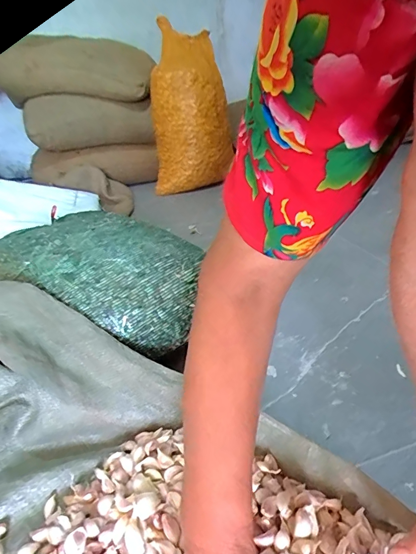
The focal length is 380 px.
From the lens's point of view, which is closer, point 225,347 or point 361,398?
point 225,347

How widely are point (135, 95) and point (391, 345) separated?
56.09 inches

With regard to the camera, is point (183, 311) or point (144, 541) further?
point (183, 311)

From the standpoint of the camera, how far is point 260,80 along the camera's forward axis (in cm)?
24.0

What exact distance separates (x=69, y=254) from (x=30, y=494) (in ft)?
1.130

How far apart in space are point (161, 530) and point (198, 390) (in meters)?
0.193

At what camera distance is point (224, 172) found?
148.2cm

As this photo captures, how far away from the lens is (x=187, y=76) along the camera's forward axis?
130.3 centimetres

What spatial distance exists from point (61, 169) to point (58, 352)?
79.2 cm

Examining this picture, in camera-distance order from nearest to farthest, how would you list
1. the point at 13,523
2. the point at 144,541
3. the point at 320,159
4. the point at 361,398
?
the point at 320,159 → the point at 144,541 → the point at 13,523 → the point at 361,398

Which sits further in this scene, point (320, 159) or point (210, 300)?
point (210, 300)

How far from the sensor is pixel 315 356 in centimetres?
65.7

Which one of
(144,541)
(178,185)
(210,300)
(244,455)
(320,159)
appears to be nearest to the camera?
(320,159)

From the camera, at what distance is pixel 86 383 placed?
0.543 metres

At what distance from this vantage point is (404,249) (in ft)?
0.742

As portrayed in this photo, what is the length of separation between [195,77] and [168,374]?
1.134 meters

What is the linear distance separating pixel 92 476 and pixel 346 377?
0.404 meters

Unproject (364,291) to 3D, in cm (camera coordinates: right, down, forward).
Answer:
(32.9, 3.1, 79.8)

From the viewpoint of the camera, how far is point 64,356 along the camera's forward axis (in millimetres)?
560

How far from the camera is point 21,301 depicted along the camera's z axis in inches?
23.04

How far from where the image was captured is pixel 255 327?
353 mm

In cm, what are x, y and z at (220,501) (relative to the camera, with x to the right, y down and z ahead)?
(1.0, 17.4, 29.4)

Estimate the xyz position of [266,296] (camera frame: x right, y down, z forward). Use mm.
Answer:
(55, 19, 356)
